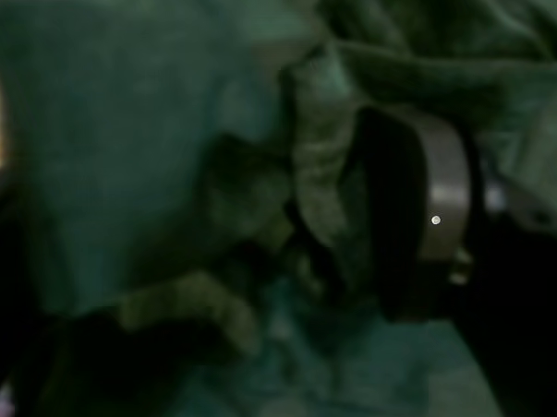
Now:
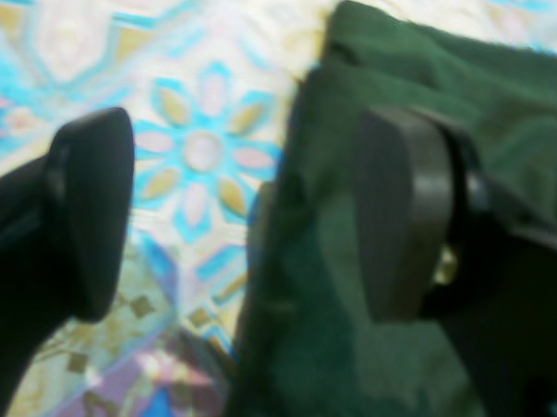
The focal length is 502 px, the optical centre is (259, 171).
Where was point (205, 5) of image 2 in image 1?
out of view
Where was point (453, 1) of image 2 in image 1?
out of view
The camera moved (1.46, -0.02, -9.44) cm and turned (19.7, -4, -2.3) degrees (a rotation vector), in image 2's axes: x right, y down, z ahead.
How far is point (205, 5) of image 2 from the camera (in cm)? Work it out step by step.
Same point in image 1: out of view, so can't triangulate
Depth by eye ≈ 21.1 cm
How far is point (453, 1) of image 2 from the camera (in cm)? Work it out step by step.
Same point in image 1: out of view, so can't triangulate
Depth by eye ≈ 22.0 cm
